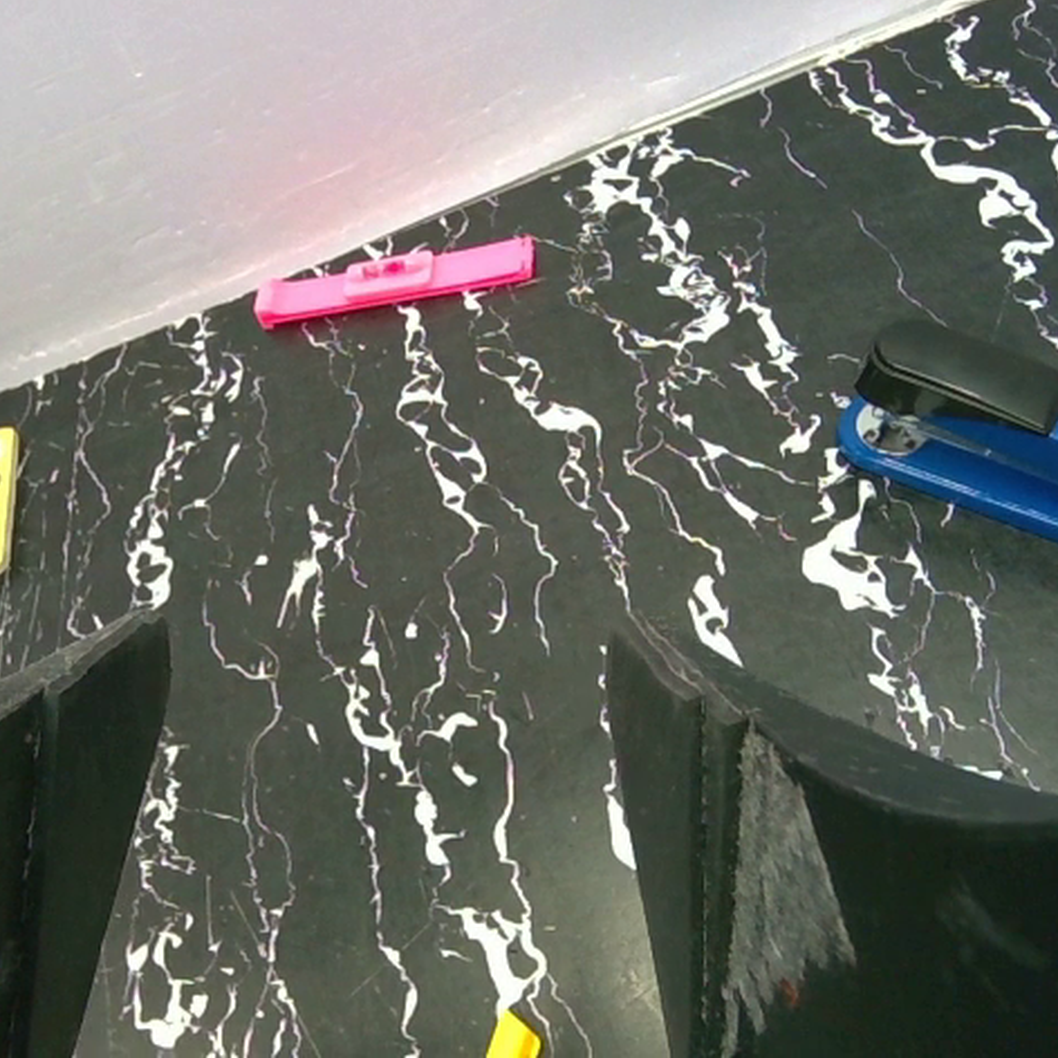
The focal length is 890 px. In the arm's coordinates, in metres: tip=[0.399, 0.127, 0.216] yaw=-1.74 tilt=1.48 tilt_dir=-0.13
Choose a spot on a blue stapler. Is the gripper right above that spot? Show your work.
Blue stapler: at (1005, 442)
Where the gripper would land: (599, 875)
Gap right in the image ≈ 0.161 m
Gap up in the image ≈ 0.116 m
Image right, in the arm's axes = (cos(yaw), sin(yaw)) = (cos(-1.74), sin(-1.74)) = (-0.168, -0.986)
Image up, in the arm's axes = (-sin(yaw), cos(yaw)) = (0.986, -0.168)
Move = gap right * image right + gap up * image up = 0.161 * (-0.168, -0.986) + 0.116 * (0.986, -0.168) = (0.087, -0.178) m
Goal = tip + move = (0.399, 0.127) + (0.087, -0.178) = (0.486, -0.051) m
Distance to move = sqrt(0.087^2 + (-0.178)^2) = 0.198 m
Lined up (within 0.02 m)? 0.198 >= 0.02, so no
